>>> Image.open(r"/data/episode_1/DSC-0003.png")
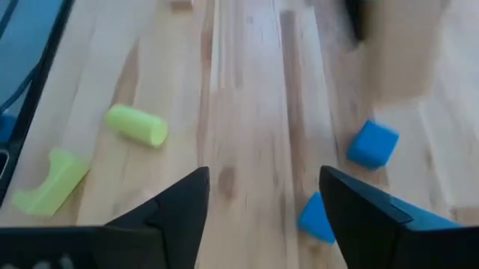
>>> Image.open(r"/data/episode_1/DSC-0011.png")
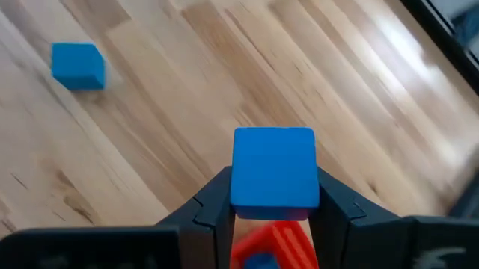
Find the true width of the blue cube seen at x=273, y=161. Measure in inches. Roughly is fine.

It's about 1 in across.

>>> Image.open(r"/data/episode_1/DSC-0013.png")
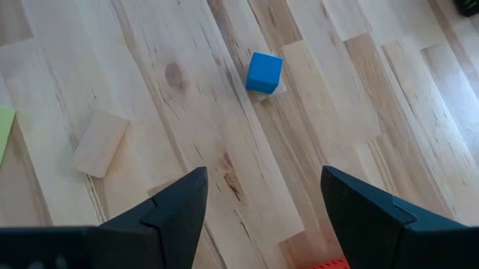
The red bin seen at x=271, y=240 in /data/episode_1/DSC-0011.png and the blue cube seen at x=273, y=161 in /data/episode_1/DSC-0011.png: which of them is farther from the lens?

The more distant is the red bin.

